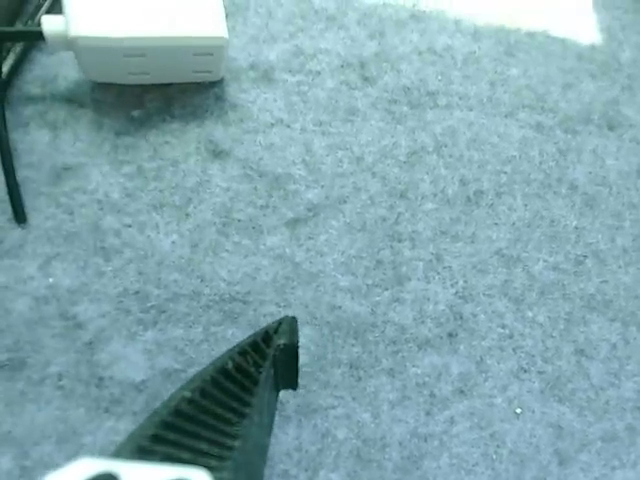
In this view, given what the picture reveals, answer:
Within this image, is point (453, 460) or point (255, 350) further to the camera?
point (453, 460)

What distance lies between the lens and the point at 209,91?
171 mm

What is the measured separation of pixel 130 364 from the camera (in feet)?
0.462

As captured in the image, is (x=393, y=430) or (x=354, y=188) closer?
(x=393, y=430)

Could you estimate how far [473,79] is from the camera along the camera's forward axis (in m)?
0.192

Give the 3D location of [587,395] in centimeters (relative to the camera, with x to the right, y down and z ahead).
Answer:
(9.2, 5.6, 16.3)

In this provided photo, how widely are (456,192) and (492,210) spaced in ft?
0.052

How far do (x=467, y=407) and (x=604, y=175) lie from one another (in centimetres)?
11.4

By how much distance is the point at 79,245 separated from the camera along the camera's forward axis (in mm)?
148

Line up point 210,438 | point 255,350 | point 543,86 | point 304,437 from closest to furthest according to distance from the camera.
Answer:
point 210,438
point 255,350
point 304,437
point 543,86

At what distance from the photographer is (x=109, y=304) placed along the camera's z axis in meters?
0.144

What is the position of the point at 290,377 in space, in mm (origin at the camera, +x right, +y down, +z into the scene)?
(-11, 35, 116)

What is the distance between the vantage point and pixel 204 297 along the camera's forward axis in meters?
0.150

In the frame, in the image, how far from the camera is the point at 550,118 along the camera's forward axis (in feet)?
0.633

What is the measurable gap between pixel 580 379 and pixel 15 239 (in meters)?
0.199

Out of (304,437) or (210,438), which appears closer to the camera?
(210,438)

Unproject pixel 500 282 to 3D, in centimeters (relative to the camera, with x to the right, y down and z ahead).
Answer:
(6.3, 1.6, 16.9)

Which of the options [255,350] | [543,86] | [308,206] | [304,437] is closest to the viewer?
[255,350]

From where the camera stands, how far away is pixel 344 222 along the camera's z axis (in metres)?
0.165

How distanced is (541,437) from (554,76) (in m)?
0.149

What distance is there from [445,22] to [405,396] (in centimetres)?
15.7

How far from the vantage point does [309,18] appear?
0.188m

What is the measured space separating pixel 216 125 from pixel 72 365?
9.3 centimetres
